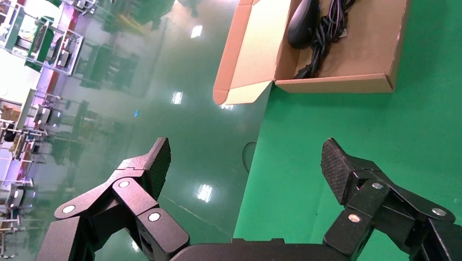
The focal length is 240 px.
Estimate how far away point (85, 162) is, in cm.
310.5
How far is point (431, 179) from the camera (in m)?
0.29
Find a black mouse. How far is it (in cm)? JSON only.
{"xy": [305, 18], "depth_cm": 42.1}
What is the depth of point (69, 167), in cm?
345.8
